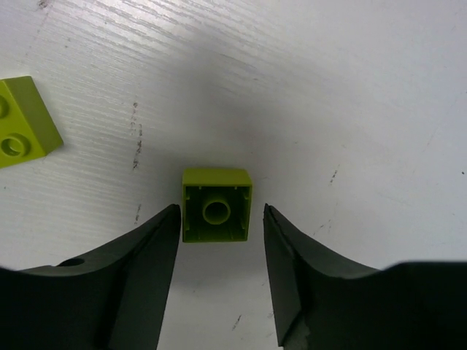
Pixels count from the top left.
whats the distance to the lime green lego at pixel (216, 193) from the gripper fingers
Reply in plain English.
From the fingertips, the distance to the lime green lego at pixel (216, 193) comes to 1.7 centimetres.
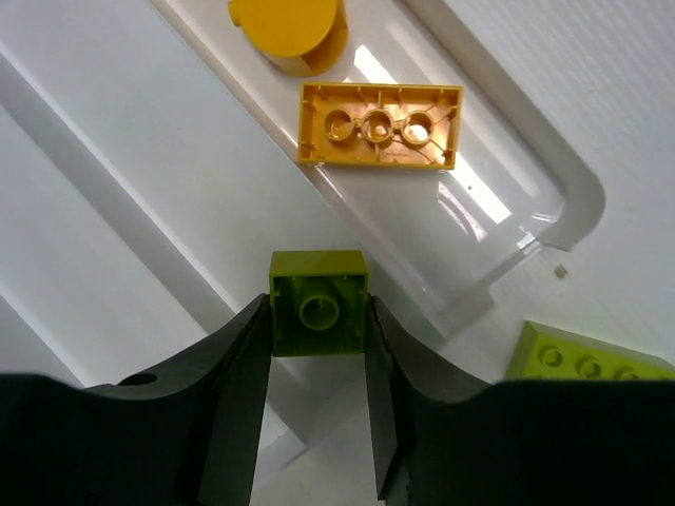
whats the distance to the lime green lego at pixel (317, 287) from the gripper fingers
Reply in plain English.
From the fingertips, the distance to the lime green lego at pixel (317, 287) comes to 1.6 centimetres.
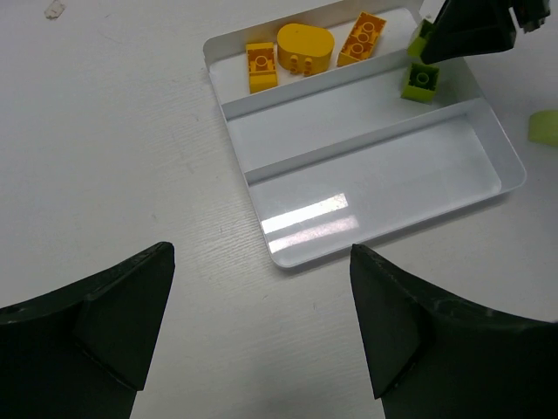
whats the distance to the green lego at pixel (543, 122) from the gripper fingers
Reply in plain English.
From the fingertips, the distance to the green lego at pixel (543, 122) comes to 39.0 centimetres.
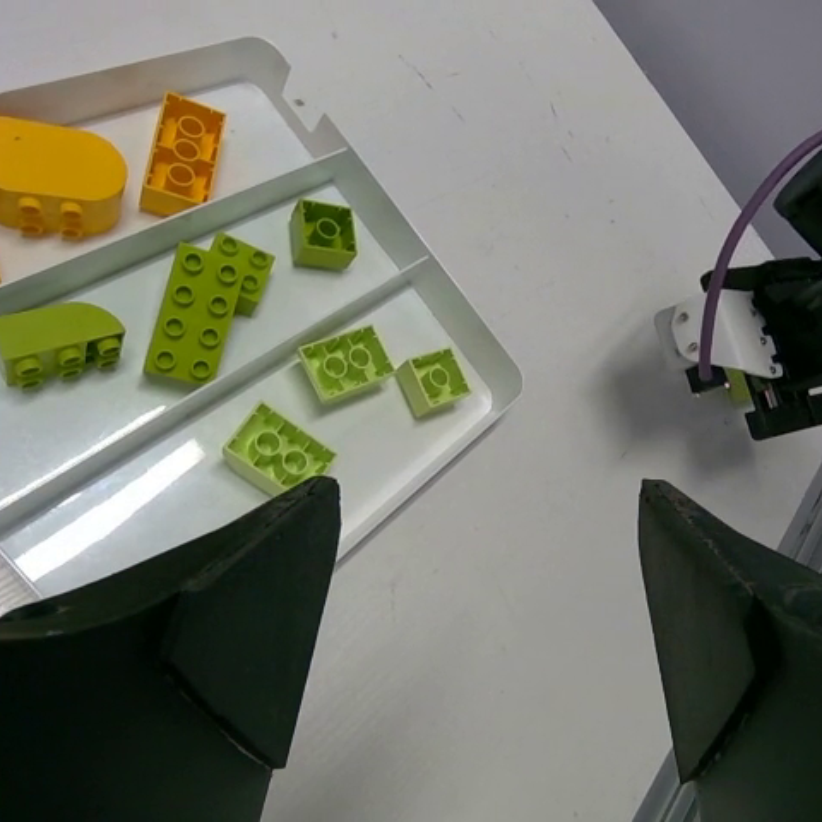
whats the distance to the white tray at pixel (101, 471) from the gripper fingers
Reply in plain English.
From the fingertips, the distance to the white tray comes to 24.0 centimetres.
